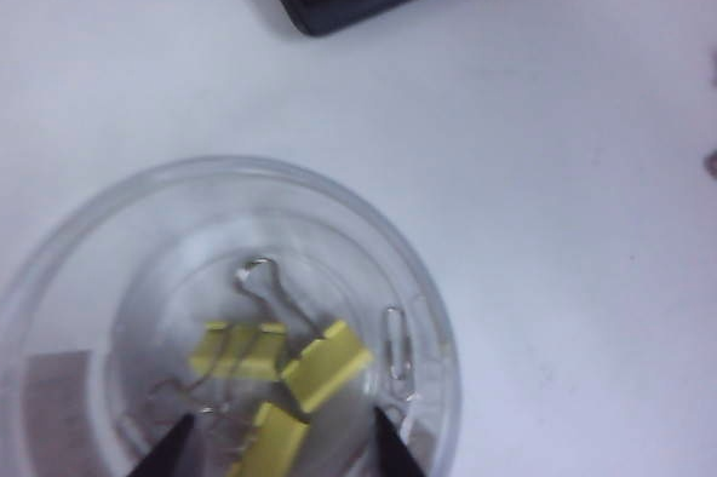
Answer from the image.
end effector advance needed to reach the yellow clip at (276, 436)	0.045m
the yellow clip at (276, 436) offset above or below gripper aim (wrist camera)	down 0.059m
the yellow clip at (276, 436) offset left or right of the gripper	left 0.010m
